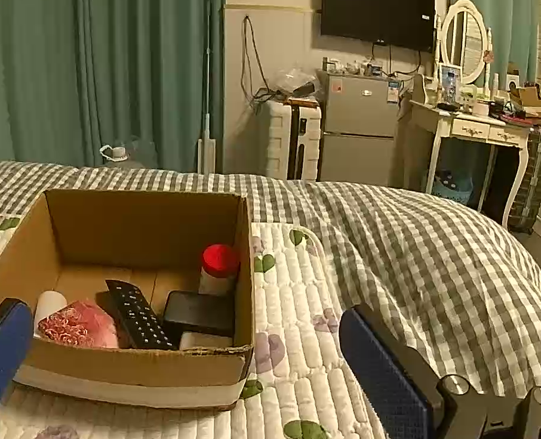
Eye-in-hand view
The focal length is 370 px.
- What's the camera's distance to the spot at pixel column 184, row 206?
(A) 37 cm
(B) 24 cm
- A
- What's the camera's distance to the spot at pixel column 219, row 108?
(A) 344 cm
(B) 882 cm
(C) 215 cm
(D) 551 cm
- C
- What's the camera's distance to the spot at pixel column 157, row 310?
(A) 24 cm
(B) 16 cm
(C) 57 cm
(D) 37 cm
- D
- What's the camera's distance to the spot at pixel column 352, row 98?
(A) 357 cm
(B) 177 cm
- B
- What's the camera's distance to the spot at pixel column 459, row 329?
(A) 51 cm
(B) 30 cm
- B
- What's the camera's distance to the spot at pixel column 201, row 15?
(A) 372 cm
(B) 194 cm
- B
- Guess how far the spot at pixel column 215, row 50 is from the lens.
(A) 201 cm
(B) 429 cm
- A
- How long would a straight line from the spot at pixel column 219, row 108 to the spot at pixel column 352, row 98 be?
(A) 760 cm
(B) 82 cm
(C) 362 cm
(D) 173 cm
- B
